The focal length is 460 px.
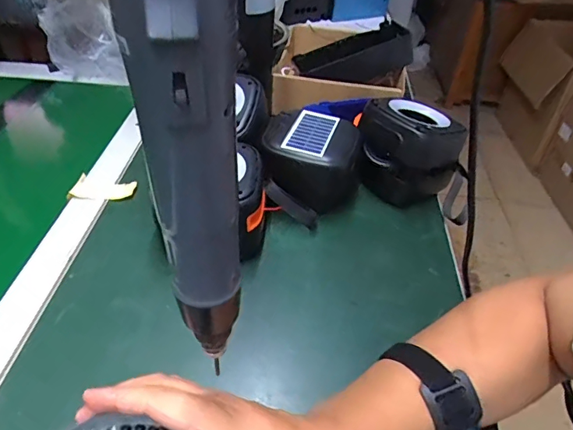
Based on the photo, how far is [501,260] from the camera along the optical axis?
1525 mm

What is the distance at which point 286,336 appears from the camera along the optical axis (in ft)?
1.383

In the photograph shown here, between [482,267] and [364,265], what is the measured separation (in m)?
1.166

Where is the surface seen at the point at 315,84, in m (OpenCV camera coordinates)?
(0.042, -0.186, 0.653)

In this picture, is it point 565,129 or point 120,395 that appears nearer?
point 120,395

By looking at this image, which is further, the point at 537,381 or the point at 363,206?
the point at 363,206

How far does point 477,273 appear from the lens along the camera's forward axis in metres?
1.492

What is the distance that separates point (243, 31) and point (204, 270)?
44.6 centimetres

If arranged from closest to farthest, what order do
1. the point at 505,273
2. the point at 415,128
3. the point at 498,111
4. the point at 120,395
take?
the point at 120,395
the point at 415,128
the point at 505,273
the point at 498,111

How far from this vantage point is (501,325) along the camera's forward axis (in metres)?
0.329

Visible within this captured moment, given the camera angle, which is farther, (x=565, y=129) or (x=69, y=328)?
(x=565, y=129)

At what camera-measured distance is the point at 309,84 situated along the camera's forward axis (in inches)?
26.04

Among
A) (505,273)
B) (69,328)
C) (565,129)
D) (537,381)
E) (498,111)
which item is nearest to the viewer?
(537,381)

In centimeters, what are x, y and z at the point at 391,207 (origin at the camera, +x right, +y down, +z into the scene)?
(12.7, -1.0, 56.0)

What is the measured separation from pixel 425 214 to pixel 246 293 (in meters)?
0.242

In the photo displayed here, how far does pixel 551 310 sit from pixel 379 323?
0.143 metres

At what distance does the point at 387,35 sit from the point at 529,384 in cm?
58.0

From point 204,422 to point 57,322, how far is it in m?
0.204

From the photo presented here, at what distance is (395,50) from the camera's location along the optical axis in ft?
2.270

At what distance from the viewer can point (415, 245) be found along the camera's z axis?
51.4 centimetres

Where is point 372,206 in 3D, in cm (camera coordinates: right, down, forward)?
(10.5, -1.0, 55.9)

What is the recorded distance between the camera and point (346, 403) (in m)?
0.321

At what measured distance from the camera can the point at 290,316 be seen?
43.8cm
